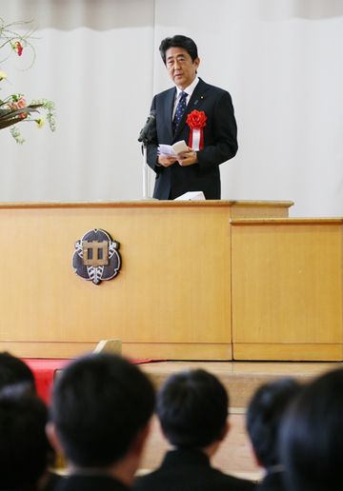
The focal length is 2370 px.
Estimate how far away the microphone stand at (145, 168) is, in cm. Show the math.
Edges: (145, 145), (145, 199)
Real size: about 29.2 cm
Size in pixels = 199 - 145 = 54 px
Distance from the camera = focal length * real size / size in pixels = 2370 * 29.2 / 54 = 1281.6 cm
